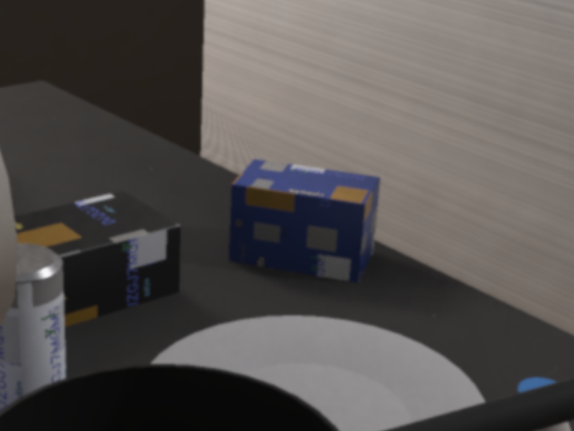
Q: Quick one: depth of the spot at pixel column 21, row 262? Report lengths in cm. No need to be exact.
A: 71cm
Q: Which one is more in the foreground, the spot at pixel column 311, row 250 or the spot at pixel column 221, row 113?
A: the spot at pixel column 311, row 250
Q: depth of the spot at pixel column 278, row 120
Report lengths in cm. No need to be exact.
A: 163cm
